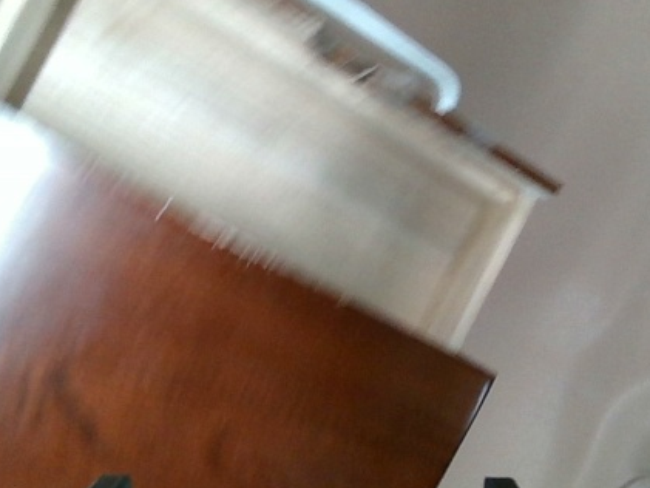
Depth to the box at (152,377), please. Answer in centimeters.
30.5 centimeters
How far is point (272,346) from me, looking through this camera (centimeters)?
32.1 centimeters
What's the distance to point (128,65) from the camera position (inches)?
14.7 inches
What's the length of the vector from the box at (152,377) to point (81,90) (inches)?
7.1 inches
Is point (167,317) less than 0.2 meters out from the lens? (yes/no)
no
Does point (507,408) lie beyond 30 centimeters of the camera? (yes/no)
yes
